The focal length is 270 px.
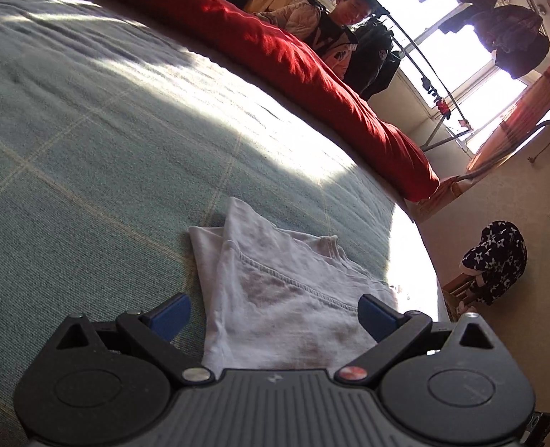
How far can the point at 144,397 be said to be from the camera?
1.82 inches

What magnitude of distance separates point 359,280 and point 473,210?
5.795 feet

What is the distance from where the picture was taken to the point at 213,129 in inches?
12.47

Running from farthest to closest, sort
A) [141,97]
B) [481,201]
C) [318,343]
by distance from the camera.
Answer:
[481,201] > [141,97] > [318,343]

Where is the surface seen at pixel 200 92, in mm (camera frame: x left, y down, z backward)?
(113, -201, -362)

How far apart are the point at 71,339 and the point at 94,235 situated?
101 millimetres

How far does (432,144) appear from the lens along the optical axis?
2.14 meters

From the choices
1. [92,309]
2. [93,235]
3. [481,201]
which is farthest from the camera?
[481,201]

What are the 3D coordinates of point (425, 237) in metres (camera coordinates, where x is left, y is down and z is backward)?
(-1.118, 0.093, -1.763)

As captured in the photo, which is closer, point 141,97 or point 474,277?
point 141,97

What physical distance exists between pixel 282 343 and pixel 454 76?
3.11 meters

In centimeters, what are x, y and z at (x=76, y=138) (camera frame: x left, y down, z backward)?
(16.6, -7.4, -17.1)

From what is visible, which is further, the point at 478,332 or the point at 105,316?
the point at 105,316

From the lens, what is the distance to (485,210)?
1.42 meters

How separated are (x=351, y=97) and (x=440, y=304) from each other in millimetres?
660

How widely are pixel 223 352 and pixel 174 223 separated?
0.10 meters

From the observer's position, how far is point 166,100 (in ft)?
0.95

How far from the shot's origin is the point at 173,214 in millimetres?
203

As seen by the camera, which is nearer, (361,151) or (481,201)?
(361,151)

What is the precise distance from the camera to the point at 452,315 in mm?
957

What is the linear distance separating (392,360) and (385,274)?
374 millimetres

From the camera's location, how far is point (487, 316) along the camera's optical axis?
1093 millimetres

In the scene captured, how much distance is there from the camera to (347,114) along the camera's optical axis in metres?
0.69
